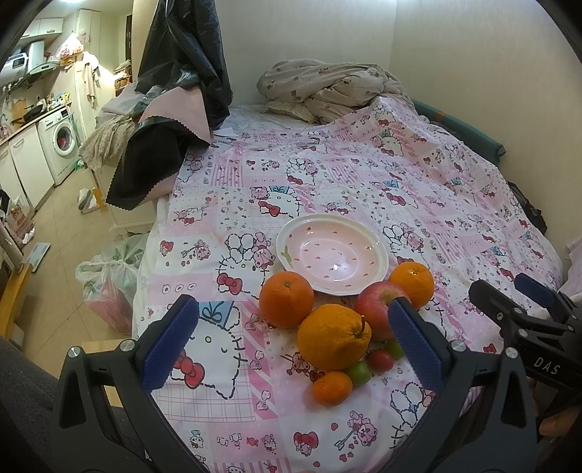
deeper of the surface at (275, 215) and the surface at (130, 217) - The surface at (130, 217)
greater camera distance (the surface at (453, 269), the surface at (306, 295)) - The surface at (453, 269)
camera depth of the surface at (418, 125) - 81.9 cm
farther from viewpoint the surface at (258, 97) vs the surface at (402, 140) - The surface at (258, 97)
